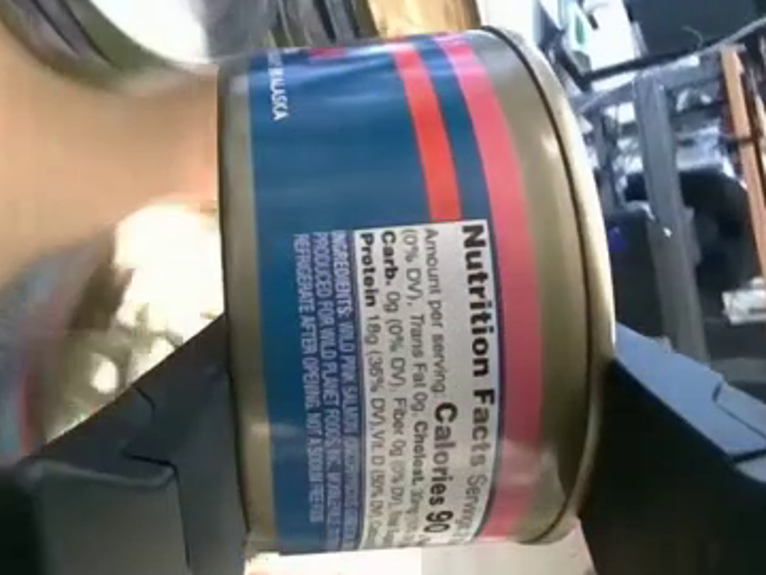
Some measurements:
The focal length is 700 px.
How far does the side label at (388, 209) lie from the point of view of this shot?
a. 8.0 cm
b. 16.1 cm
a.
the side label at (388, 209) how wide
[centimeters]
2.7 cm
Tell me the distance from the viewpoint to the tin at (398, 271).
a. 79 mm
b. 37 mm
a.
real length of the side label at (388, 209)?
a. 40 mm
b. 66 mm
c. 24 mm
b.
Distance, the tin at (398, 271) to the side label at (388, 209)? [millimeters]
7 mm
